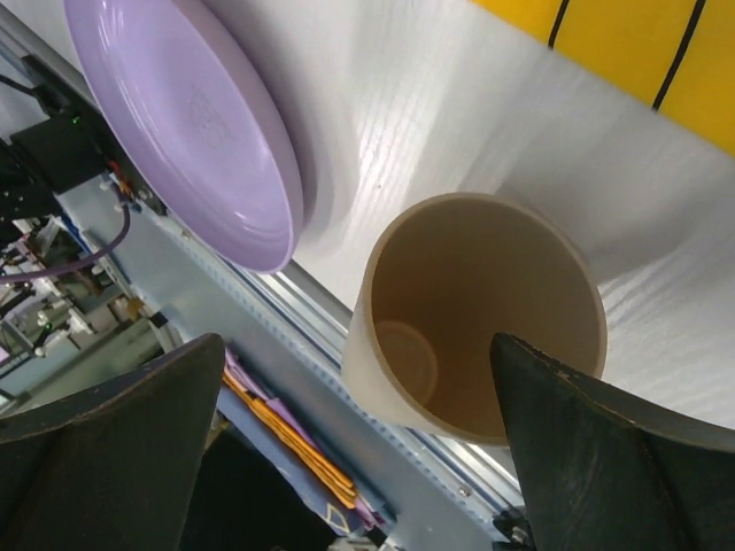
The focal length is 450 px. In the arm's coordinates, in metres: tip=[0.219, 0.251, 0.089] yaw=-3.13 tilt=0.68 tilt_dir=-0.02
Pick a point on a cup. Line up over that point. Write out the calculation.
Cup: at (467, 269)
Spot straight below the gripper: (434, 261)
Error right in the image ≈ 0.011 m
Error up in the image ≈ -0.003 m
Image right, in the arm's axes = (cos(yaw), sin(yaw)) = (cos(-3.13), sin(-3.13)) = (-1.000, -0.012)
Image up, in the arm's axes = (-sin(yaw), cos(yaw)) = (0.012, -1.000)
Move = error right · image right + error up · image up = 0.011 · (-1.000, -0.012) + (-0.003) · (0.012, -1.000) = (-0.011, 0.003) m
Target = tip + move = (0.219, 0.251) + (-0.011, 0.003) = (0.208, 0.254) m
Distance to move = √((-0.011)² + 0.003²) = 0.011 m
Lined up before moving (within 0.02 m)? 0.011 < 0.02, so yes
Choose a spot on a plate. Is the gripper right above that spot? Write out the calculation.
Plate: at (182, 98)
Spot straight below the gripper: (434, 261)
Error right in the image ≈ -0.209 m
Error up in the image ≈ -0.015 m, ignoring height (the point only appears above the landing spot because of the viewpoint)
Image right, in the arm's axes = (cos(yaw), sin(yaw)) = (cos(-3.13), sin(-3.13)) = (-1.000, -0.012)
Image up, in the arm's axes = (-sin(yaw), cos(yaw)) = (0.012, -1.000)
Move = error right · image right + error up · image up = -0.209 · (-1.000, -0.012) + (-0.015) · (0.012, -1.000) = (0.209, 0.018) m
Target = tip + move = (0.219, 0.251) + (0.209, 0.018) = (0.428, 0.269) m
Distance to move = √(0.209² + 0.018²) = 0.210 m
Lined up (within 0.02 m)? 0.210 ≥ 0.02, so no
